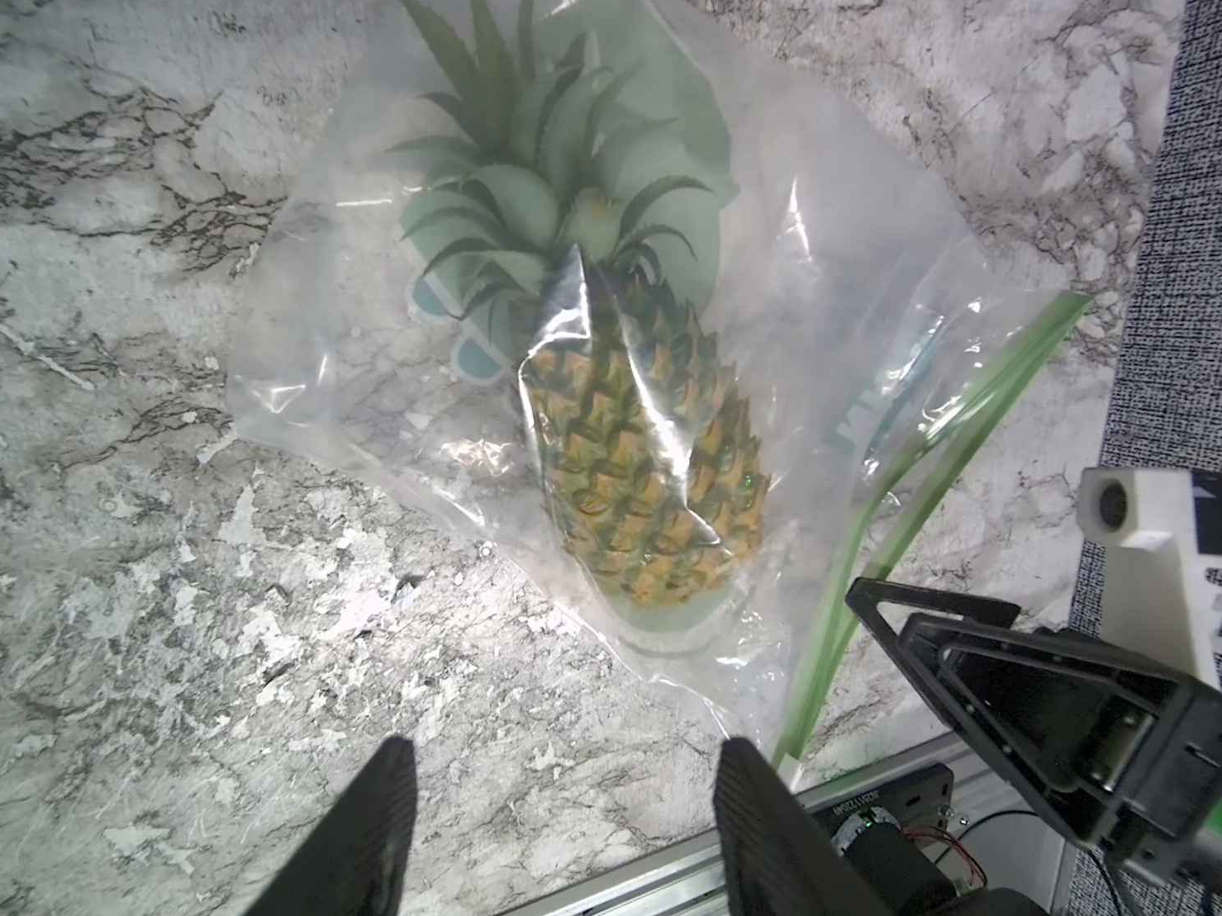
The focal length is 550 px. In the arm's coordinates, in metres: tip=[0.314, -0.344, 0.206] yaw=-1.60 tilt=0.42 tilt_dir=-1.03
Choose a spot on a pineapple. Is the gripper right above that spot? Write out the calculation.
Pineapple: at (625, 500)
Spot straight below the gripper: (413, 465)
Gap right in the image ≈ 0.072 m
Gap up in the image ≈ -0.001 m
Image right, in the arm's axes = (cos(yaw), sin(yaw)) = (cos(-1.60), sin(-1.60)) = (-0.029, -1.000)
Image up, in the arm's axes = (-sin(yaw), cos(yaw)) = (1.000, -0.029)
Move = gap right × image right + gap up × image up = 0.072 × (-0.029, -1.000) + (-0.001) × (1.000, -0.029) = (-0.003, -0.072) m
New position = tip + move = (0.314, -0.344) + (-0.003, -0.072) = (0.311, -0.416) m
Distance to move = √((-0.003)² + (-0.072)²) = 0.072 m
Lined up (within 0.02 m)? 0.072 ≥ 0.02, so no
